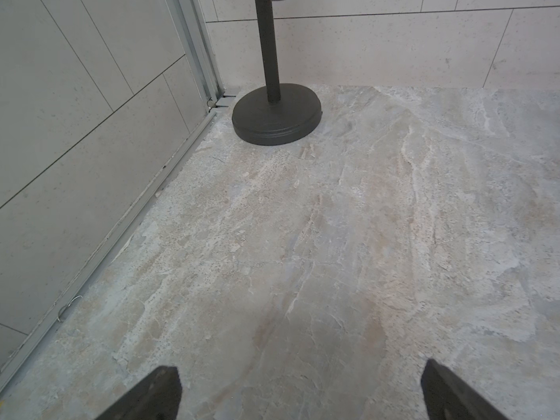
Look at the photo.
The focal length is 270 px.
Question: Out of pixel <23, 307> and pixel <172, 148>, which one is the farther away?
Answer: pixel <172, 148>

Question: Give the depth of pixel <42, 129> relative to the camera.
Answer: approximately 0.251 metres

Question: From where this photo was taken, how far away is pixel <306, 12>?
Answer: approximately 0.350 metres

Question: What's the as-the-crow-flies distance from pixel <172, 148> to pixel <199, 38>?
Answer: approximately 0.153 metres

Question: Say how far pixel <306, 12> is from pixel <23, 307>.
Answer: approximately 0.413 metres

